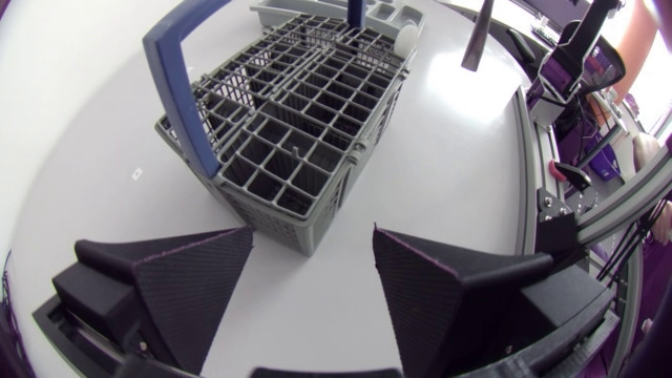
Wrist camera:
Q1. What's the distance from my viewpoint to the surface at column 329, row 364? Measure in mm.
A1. The depth is 169 mm.

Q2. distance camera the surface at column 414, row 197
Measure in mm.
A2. Close to 262 mm.

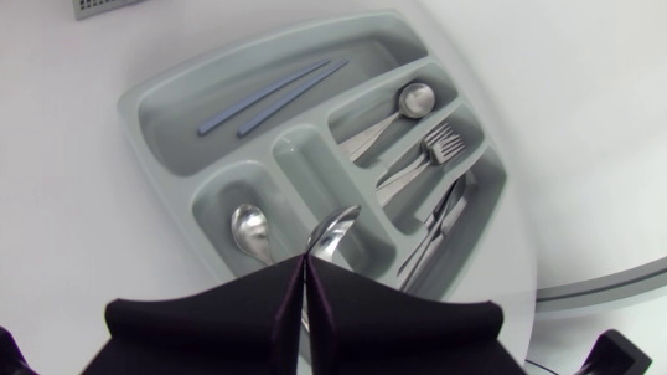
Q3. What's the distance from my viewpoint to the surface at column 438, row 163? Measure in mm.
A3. The depth is 334 mm.

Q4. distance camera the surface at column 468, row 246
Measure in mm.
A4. Close to 266 mm.

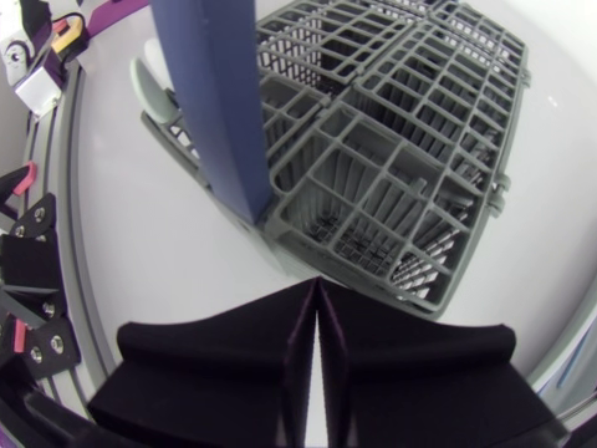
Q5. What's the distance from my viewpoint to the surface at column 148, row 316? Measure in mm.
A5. The depth is 197 mm.

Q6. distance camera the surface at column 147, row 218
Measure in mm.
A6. Close to 226 mm.

